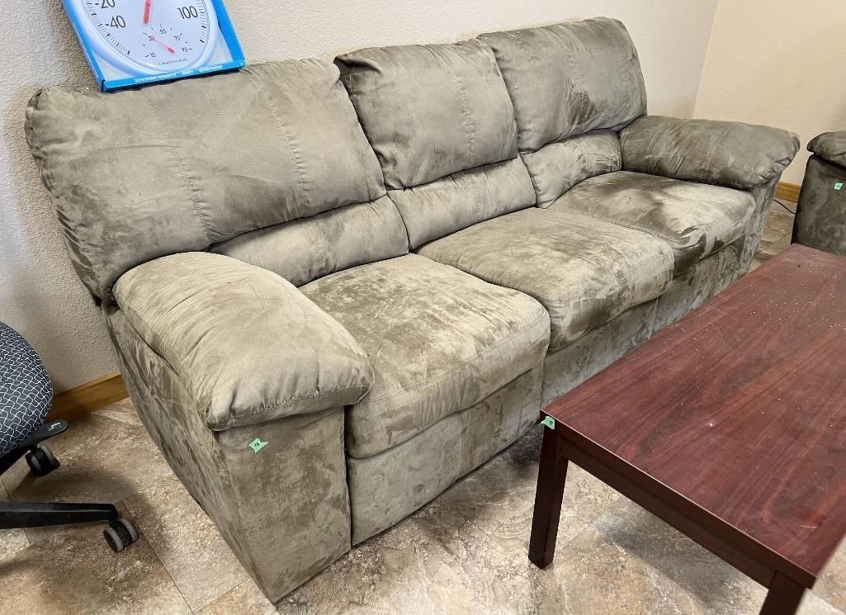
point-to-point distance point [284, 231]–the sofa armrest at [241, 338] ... 0.60 metres.
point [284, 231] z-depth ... 1.97 metres.
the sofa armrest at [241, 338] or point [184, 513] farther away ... Point [184, 513].
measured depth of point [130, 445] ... 2.09 metres.
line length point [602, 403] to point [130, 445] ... 1.28 metres.
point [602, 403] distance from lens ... 1.55 metres.
